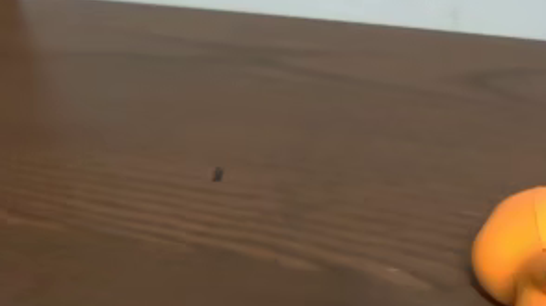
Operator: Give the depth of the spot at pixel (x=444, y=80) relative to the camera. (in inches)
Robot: That's 20.0 in.
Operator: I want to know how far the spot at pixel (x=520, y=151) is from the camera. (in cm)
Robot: Roughly 41.3 cm.
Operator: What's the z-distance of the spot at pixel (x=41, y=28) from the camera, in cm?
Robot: It's about 65.2 cm away.
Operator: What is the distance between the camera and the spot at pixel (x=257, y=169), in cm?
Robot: Roughly 41.9 cm.
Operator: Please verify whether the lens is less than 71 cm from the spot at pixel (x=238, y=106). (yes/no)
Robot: Yes.
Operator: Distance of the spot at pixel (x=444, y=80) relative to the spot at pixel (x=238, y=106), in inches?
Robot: roughly 6.9 in
